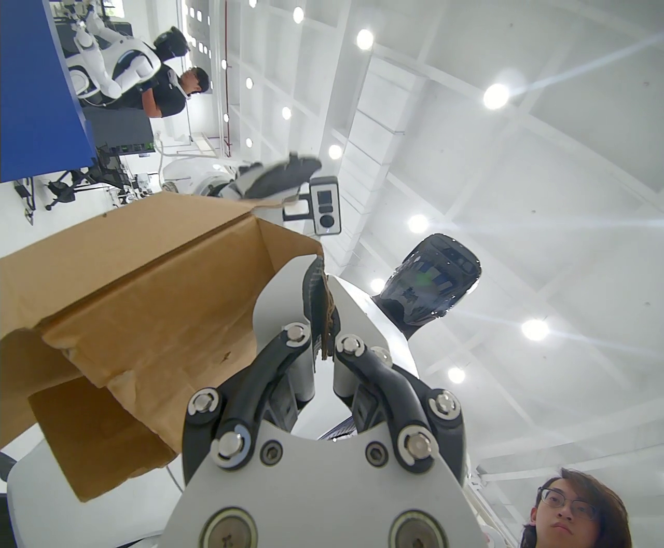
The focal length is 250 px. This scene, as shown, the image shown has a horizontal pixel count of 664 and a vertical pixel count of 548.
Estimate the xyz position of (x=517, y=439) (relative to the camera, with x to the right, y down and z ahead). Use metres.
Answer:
(3.629, 2.960, 4.352)

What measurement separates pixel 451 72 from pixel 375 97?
1.318 meters

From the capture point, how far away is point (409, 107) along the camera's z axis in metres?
4.298

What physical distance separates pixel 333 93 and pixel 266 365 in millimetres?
6288

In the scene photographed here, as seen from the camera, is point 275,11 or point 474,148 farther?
point 275,11

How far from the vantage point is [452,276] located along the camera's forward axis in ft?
1.746

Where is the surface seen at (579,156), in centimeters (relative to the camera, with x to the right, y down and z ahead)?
(357.3, -172.6, 315.8)

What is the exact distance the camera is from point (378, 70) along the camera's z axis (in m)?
4.376

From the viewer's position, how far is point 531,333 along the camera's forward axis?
13.447 ft

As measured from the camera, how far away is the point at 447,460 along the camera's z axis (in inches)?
2.41

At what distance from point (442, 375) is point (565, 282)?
9.167 feet

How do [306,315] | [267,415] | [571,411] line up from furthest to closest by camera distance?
[571,411] > [306,315] > [267,415]

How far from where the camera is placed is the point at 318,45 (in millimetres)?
5068

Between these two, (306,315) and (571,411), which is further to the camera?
(571,411)

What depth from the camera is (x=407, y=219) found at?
5.218 metres

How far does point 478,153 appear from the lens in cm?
401.1

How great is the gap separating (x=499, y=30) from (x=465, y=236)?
3.144 meters
